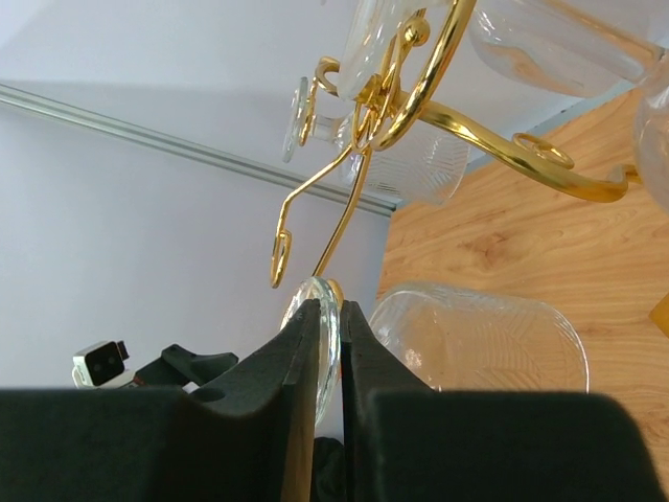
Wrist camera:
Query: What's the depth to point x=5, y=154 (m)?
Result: 0.918 m
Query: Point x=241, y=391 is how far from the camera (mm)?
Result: 73 mm
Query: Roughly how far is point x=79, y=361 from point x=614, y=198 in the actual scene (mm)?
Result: 531 mm
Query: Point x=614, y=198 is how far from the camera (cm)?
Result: 20.1 cm
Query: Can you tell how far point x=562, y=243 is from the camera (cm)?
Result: 50.5 cm
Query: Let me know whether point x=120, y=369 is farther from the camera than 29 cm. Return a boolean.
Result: True
